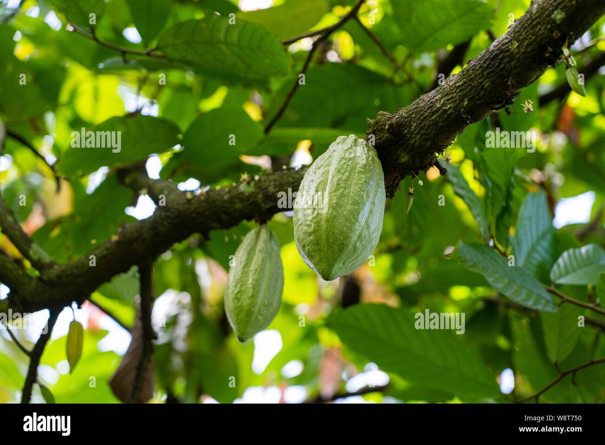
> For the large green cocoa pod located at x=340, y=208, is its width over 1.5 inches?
Yes
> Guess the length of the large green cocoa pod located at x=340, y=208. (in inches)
Roughly 5.6 inches
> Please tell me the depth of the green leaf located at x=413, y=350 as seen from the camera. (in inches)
Roughly 37.4 inches
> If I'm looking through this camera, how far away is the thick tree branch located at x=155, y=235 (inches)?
Roughly 34.2 inches
